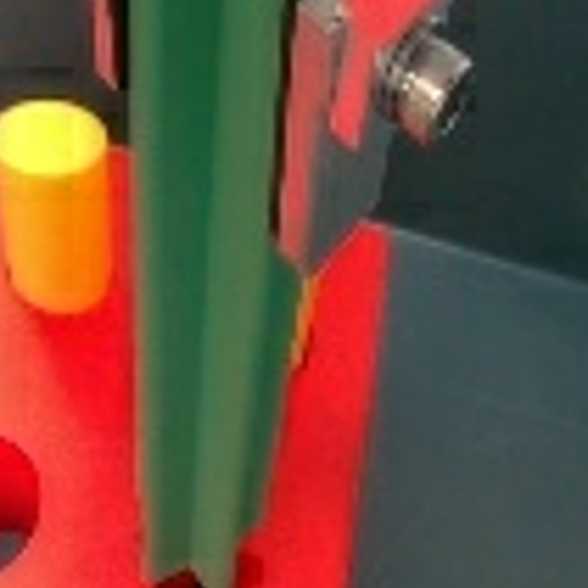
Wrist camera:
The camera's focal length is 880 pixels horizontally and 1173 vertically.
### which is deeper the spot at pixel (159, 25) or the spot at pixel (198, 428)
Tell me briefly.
The spot at pixel (198, 428) is the more distant one.

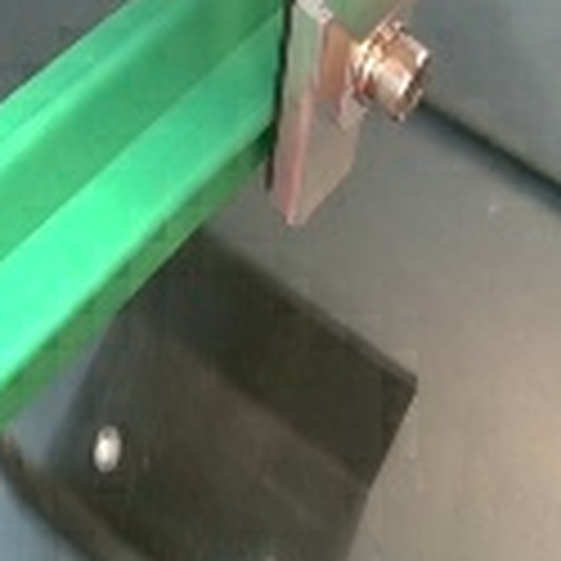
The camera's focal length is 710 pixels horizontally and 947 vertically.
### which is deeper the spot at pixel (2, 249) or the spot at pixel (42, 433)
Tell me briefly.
The spot at pixel (42, 433) is the more distant one.

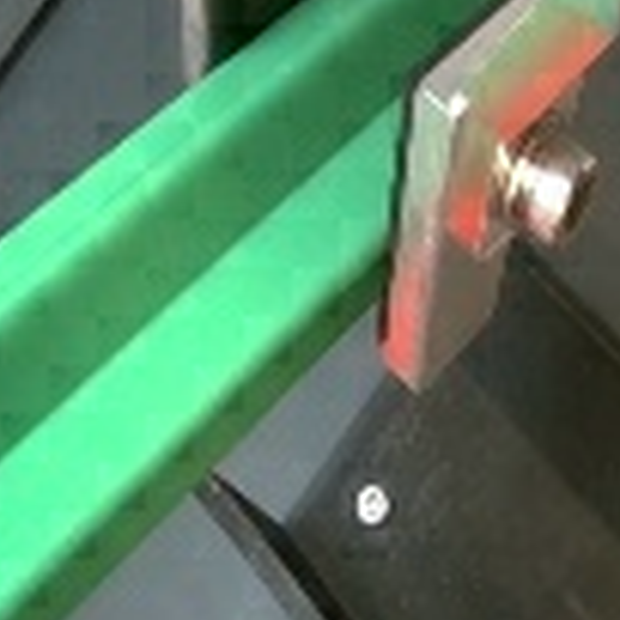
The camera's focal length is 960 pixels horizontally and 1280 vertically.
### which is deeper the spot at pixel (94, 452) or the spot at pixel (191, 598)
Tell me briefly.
The spot at pixel (191, 598) is the more distant one.

